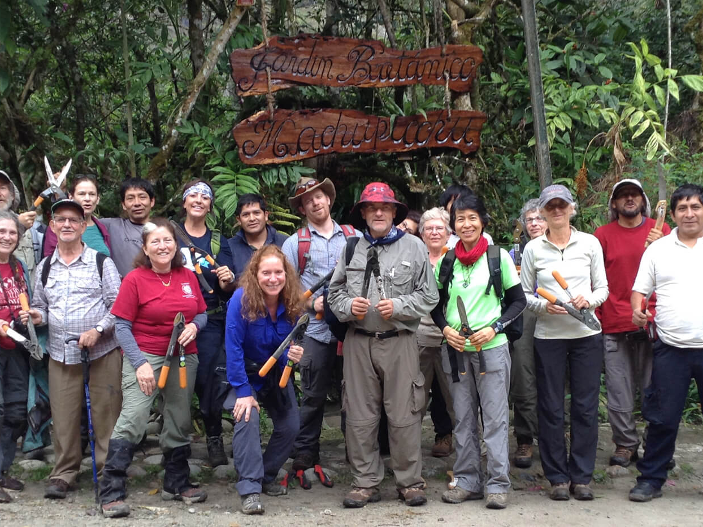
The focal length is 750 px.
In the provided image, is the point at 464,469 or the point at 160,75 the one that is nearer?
the point at 464,469

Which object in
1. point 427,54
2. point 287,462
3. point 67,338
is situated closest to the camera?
point 67,338

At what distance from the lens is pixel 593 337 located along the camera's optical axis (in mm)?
4891

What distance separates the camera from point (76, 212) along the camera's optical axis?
4.80 meters

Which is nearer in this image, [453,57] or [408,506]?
[408,506]

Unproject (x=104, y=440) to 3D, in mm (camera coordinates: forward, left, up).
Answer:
(4949, 1633, -1168)

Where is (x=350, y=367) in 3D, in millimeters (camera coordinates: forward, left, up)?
(4864, 9, -675)

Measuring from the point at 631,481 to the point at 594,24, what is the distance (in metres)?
5.54

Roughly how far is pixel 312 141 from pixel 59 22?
10.2ft

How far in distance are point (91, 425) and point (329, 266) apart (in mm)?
1940

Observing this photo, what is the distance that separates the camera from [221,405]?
531cm

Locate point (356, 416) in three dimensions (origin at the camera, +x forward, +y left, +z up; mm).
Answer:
(4806, -34, -973)

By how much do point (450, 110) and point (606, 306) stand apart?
2647mm

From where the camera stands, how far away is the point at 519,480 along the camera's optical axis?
537 cm

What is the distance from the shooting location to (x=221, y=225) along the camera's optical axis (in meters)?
6.97

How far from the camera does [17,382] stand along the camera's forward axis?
4.92 m

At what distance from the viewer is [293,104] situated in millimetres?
7753

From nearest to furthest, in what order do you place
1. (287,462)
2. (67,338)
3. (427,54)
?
(67,338), (287,462), (427,54)

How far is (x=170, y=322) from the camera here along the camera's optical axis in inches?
187

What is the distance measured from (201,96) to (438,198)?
8.65 ft

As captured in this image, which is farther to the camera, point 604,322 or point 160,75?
point 160,75

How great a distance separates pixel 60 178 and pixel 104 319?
55.0 inches

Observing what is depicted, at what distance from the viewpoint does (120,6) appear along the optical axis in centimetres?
787
